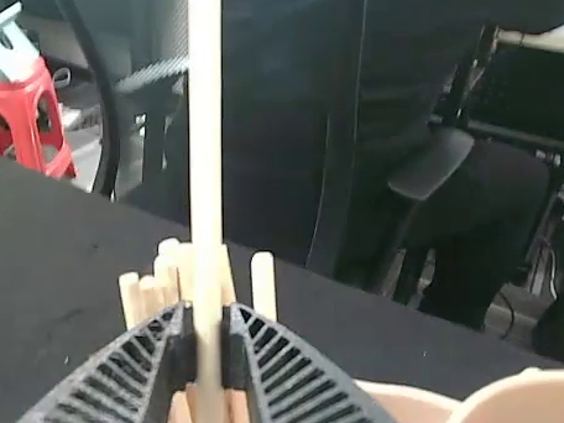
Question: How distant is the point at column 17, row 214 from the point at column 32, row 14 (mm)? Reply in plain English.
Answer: The actual distance between the point at column 32, row 14 and the point at column 17, row 214 is close to 1373 millimeters.

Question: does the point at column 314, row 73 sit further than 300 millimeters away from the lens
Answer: Yes

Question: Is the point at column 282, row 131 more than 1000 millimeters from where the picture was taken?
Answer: No

